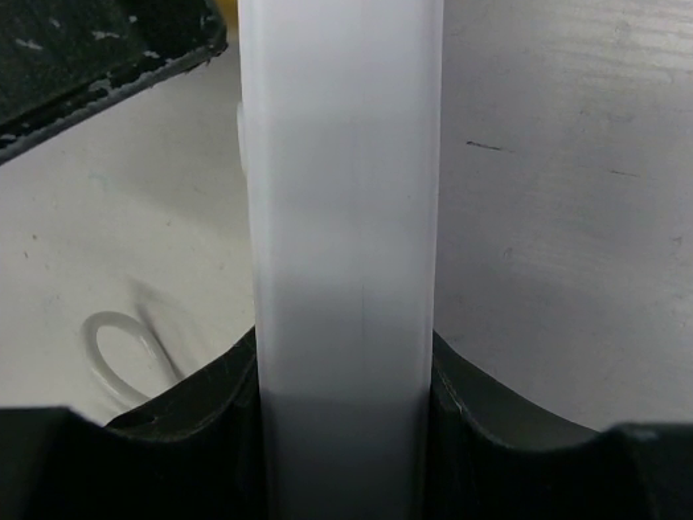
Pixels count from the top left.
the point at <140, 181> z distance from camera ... 212 millimeters
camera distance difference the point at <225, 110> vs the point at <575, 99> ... 56 millimeters
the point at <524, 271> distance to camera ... 142 millimeters
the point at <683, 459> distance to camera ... 32 millimeters
